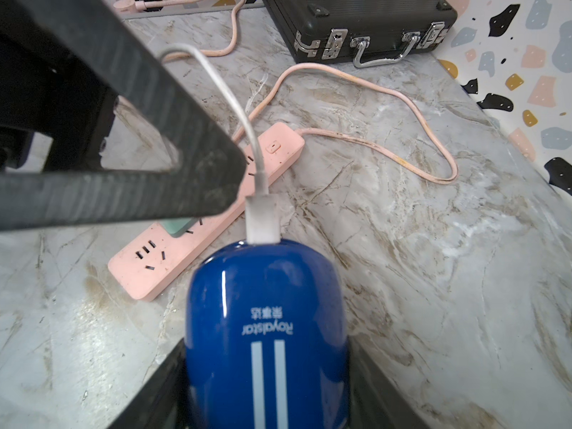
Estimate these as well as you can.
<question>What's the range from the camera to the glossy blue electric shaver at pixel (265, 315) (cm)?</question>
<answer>It's 7.1 centimeters away.</answer>
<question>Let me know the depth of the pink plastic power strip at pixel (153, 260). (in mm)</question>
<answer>Around 195 millimeters.</answer>
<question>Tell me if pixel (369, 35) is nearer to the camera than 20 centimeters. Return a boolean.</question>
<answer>False</answer>
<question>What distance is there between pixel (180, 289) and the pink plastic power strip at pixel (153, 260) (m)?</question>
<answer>It comes to 0.040 meters.</answer>
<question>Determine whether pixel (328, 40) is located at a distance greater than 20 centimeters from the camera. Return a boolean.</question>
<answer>True</answer>
